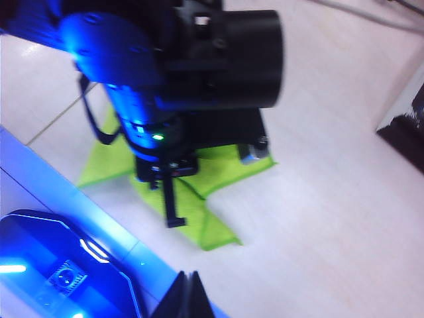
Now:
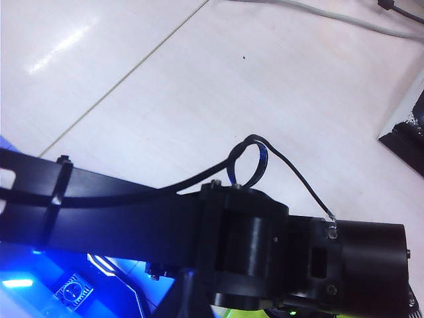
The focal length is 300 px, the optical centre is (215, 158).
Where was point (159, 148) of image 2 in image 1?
hidden
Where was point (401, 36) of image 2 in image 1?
[402, 28]
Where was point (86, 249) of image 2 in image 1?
on the gripper
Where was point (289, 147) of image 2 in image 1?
[286, 138]
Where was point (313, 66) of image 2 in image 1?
[313, 56]
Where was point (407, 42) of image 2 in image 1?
[408, 34]
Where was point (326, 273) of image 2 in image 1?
moved
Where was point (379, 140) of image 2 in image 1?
[377, 133]
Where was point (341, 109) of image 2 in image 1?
[340, 101]
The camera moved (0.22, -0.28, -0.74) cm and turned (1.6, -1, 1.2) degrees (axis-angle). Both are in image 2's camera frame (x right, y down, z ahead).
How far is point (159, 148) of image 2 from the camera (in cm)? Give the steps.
Match in image 1: hidden, so can't triangulate
Depth: about 38.3 cm
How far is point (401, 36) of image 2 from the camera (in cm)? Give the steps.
Match in image 1: (402, 28)
Lens distortion: small
With the camera's turn undone = (402, 28) rotated by (-1.6, 1, -1.2) degrees = (404, 33)
Shift in x = 404 - 401 = 3 px, too small to triangulate
Depth: about 49.9 cm
